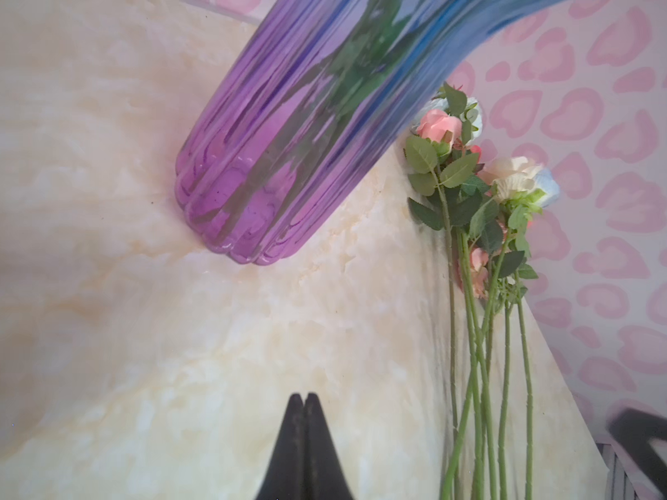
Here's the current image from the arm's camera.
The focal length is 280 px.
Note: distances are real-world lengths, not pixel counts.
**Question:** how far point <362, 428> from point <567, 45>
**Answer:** 59.6 cm

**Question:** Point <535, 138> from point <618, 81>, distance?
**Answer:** 10.5 cm

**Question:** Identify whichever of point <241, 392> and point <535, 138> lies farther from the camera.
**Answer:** Point <535, 138>

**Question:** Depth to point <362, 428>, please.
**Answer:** 22.6 cm

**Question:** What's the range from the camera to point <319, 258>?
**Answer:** 25.7 cm

